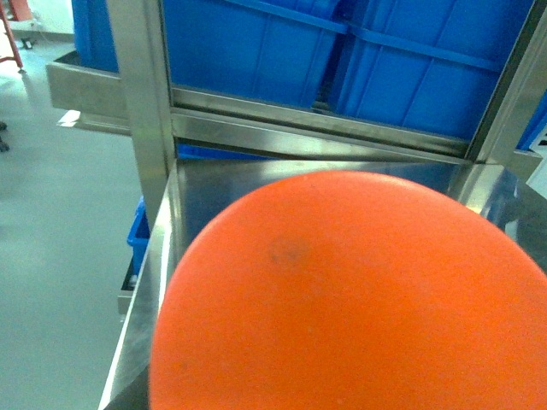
**Question:** Could you estimate how far the orange capacitor at <359, 299> is from the camera? Tell me briefly.
**Answer:** 2.7 inches from the camera.

**Question:** At what distance from the camera does point <150, 123> appear? Tell me briefly.
**Answer:** Close to 21.5 inches.

**Question:** Check whether the distance from the camera to point <410, 141> exceeds 10 inches. Return a boolean.
**Answer:** true

**Question:** Checking: how far is point <418, 217> from my camera right now? Tell me briefly.
**Answer:** 3.0 inches or so.

**Question:** Tell me how far into the scene point <273, 381> sits, measured from the camera. Tell me briefly.
**Answer:** It's about 2.5 inches away.

